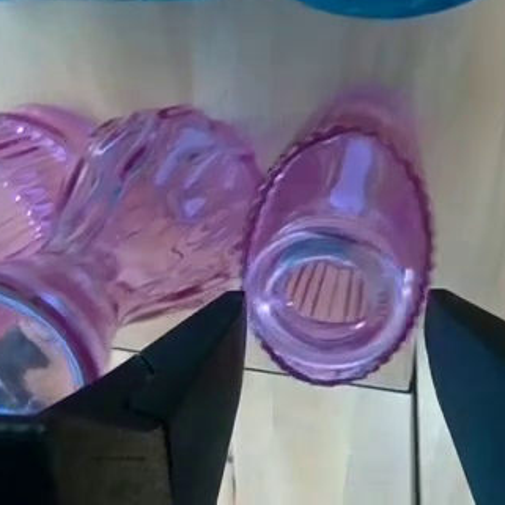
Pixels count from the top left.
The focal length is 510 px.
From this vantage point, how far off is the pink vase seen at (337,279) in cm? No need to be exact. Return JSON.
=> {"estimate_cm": 11}
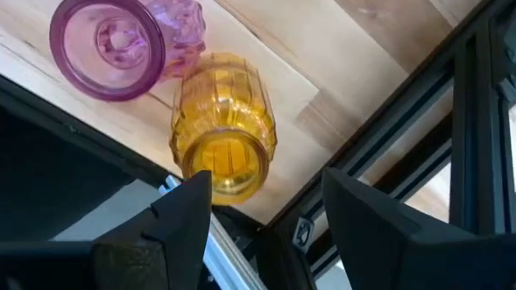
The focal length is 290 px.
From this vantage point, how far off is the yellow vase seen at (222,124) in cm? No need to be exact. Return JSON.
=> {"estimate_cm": 12}
